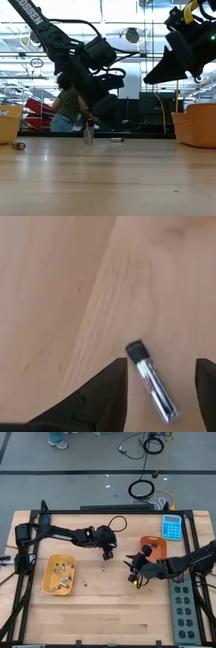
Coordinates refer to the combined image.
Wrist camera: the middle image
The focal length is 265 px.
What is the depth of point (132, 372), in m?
0.139
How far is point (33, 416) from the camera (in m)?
0.138
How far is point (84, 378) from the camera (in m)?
0.141
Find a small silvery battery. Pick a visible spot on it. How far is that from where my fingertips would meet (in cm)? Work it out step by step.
Where the fingertips would meet: pixel (166, 370), depth ≈ 11.0 cm
Small silvery battery: pixel (153, 381), depth ≈ 13.4 cm
Forward = object depth − fingertip depth = 13.4 − 11.0 = 2.4 cm
Right of the fingertips ≈ -0.4 cm
Down from the fingertips ≈ 1.0 cm
Distance = √(forward² + right² + down²) = √(2.4² + (-0.4)² + 1.0²) = 2.6 cm
